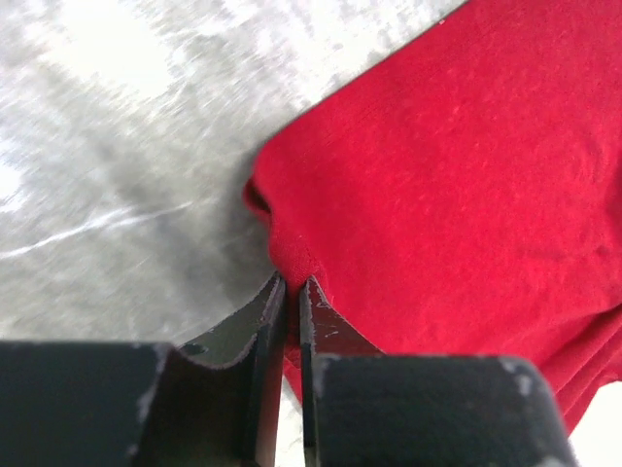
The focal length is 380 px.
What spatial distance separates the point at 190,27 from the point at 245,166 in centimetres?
6.3

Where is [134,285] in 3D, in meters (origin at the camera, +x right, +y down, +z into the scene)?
(-0.082, 0.023, 0.178)

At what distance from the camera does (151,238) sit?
0.175m

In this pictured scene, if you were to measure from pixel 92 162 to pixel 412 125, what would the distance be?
173 mm

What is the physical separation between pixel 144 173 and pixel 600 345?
0.514 metres

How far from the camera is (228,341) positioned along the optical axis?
0.080 m

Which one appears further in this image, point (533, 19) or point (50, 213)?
point (533, 19)

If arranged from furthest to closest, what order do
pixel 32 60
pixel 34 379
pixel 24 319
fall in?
pixel 24 319, pixel 32 60, pixel 34 379

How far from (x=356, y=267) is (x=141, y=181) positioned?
136 millimetres

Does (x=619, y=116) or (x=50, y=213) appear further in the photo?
(x=619, y=116)

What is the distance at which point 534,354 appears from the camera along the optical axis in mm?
403

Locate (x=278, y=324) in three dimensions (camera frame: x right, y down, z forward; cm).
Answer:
(-0.8, 2.1, 9.3)

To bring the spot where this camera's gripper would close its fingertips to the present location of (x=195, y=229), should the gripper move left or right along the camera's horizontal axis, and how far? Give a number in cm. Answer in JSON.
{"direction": "left", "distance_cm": 4.9}

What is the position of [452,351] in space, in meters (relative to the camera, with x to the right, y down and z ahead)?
(0.125, 0.101, 0.331)

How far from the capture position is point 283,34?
0.176 m

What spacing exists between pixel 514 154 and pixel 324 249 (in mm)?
177

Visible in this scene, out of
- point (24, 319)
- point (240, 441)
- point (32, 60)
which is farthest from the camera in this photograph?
point (24, 319)

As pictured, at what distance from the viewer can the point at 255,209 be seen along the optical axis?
0.194m

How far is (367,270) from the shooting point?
0.816ft

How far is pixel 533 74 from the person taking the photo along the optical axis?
0.271m

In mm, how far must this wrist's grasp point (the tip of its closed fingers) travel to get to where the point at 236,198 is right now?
62

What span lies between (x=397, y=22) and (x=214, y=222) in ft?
0.476

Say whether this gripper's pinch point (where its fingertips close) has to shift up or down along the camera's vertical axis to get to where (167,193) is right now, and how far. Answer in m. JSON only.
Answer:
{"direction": "up", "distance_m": 0.037}

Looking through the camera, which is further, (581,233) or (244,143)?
(581,233)

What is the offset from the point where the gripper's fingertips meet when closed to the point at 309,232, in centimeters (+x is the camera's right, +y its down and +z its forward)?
(0.6, -2.0, 6.6)

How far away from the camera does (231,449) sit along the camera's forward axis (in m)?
0.056

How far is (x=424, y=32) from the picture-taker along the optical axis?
21.4 cm
